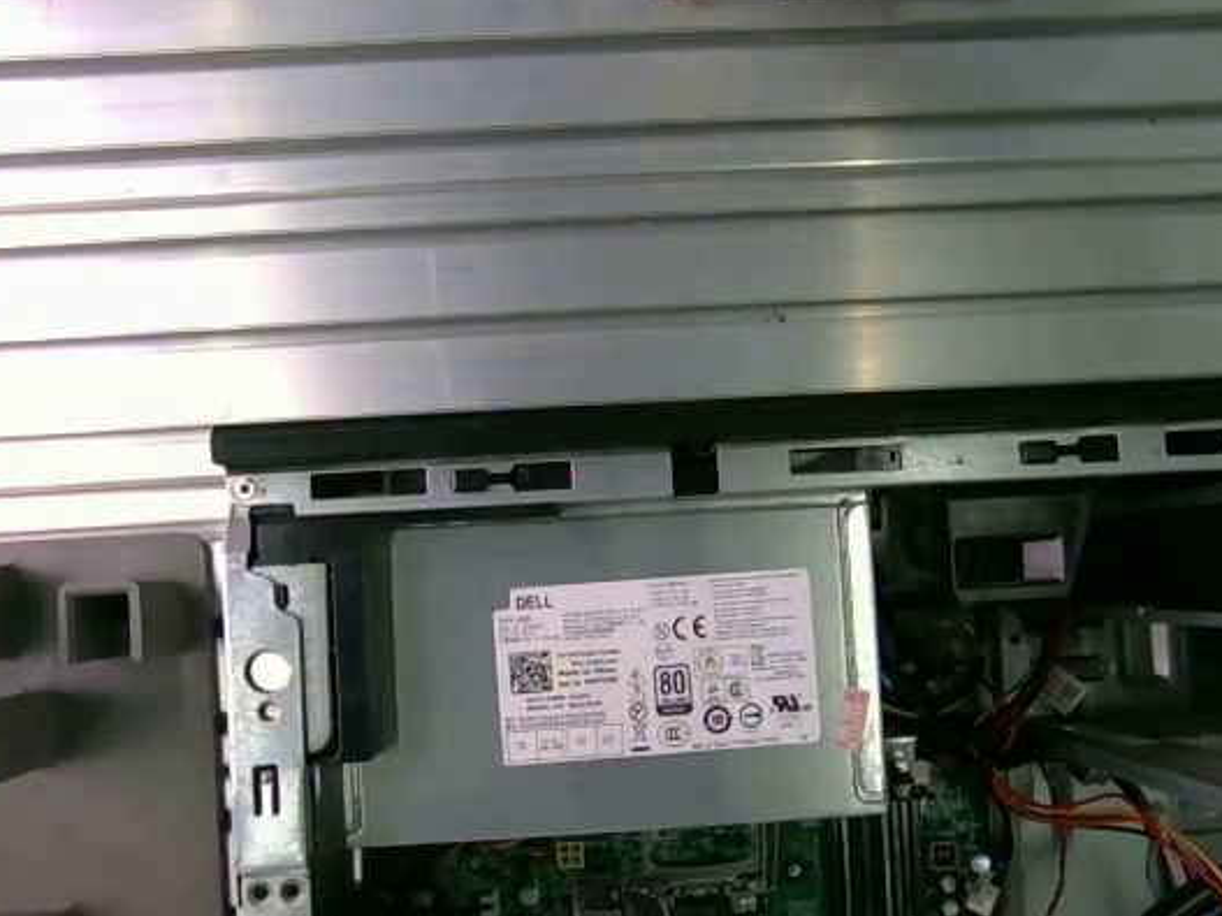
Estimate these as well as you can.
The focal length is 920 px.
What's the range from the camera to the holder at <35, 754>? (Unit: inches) approximately 14.0 in
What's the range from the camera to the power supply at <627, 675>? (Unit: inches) approximately 8.7 in
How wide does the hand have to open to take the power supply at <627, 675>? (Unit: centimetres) approximately 7.5 cm
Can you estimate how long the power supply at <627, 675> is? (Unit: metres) approximately 0.116 m
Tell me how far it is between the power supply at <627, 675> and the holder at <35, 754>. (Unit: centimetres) approximately 26.4 cm
